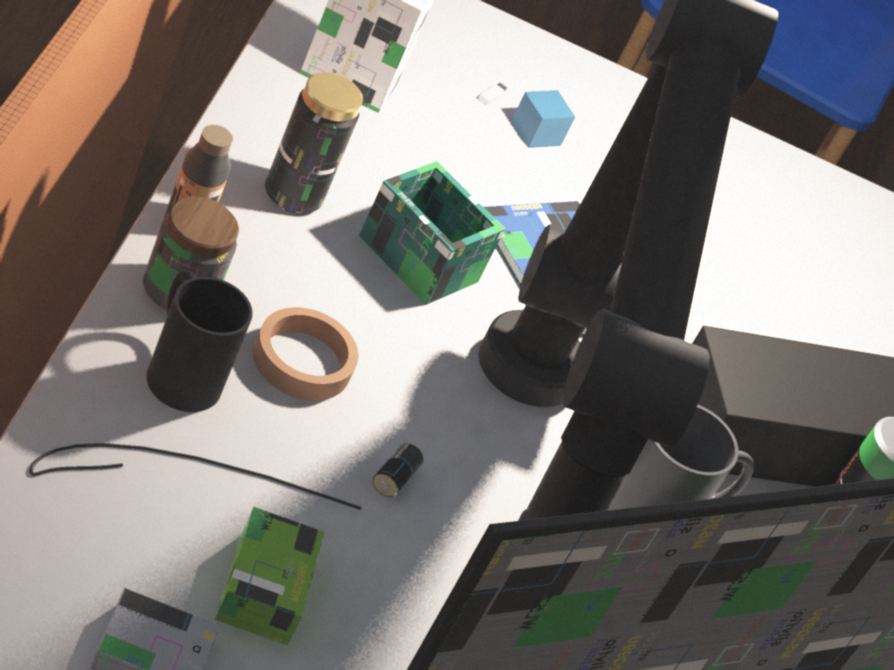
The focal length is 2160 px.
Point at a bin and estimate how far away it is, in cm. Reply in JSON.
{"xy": [431, 232], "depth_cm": 209.0}
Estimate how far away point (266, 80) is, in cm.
228.7
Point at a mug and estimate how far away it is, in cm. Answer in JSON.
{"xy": [198, 341], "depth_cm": 186.2}
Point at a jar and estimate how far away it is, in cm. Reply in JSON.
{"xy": [190, 245], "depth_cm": 194.0}
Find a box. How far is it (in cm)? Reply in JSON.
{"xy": [154, 637], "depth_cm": 171.2}
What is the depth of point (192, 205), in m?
1.97
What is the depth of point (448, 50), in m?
2.44
